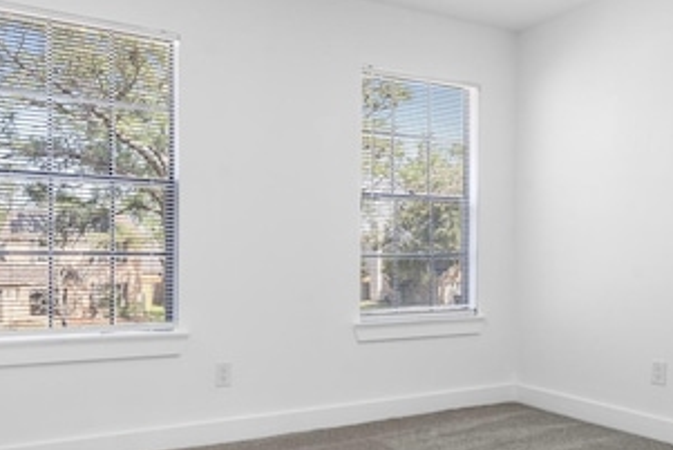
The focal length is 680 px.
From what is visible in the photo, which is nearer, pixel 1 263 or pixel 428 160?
pixel 1 263

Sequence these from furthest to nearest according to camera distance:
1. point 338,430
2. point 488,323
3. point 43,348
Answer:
point 488,323 > point 338,430 > point 43,348

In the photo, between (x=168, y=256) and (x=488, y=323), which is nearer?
(x=168, y=256)

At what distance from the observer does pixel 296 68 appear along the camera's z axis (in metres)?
3.89

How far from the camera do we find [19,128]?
3200mm

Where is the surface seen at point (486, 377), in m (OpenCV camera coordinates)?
(1.00, 1.03, 4.52)

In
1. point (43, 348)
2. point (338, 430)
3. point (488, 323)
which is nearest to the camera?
point (43, 348)

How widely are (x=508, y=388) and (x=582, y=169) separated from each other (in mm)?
1541

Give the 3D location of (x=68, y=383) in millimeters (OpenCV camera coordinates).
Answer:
(-1283, 763, 3201)

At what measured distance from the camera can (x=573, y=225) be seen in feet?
14.0

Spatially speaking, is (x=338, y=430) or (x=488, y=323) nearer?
(x=338, y=430)

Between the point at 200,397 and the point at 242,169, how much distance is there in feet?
4.07

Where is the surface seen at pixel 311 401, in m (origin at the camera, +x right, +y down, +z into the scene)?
(-0.14, 1.02, 3.87)

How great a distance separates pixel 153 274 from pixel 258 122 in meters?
1.00

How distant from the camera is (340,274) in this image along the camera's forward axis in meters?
4.01

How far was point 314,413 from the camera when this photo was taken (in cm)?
384

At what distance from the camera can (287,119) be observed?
3.85 m

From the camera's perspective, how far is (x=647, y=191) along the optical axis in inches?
151

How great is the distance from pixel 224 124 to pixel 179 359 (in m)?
1.26

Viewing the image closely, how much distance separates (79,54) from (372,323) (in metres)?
2.18

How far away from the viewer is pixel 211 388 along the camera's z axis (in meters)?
3.56

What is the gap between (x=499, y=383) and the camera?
456cm

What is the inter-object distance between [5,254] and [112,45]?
1.15 metres
